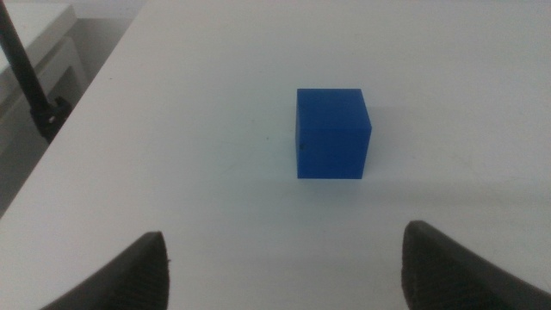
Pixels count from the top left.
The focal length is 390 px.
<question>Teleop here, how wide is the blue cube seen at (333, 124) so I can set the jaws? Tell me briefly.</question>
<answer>Maybe 4.9 cm.</answer>
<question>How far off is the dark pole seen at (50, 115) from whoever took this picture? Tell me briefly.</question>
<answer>Estimated at 44.9 cm.</answer>
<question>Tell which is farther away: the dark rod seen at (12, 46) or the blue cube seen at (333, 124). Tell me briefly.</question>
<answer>The dark rod, by depth.</answer>
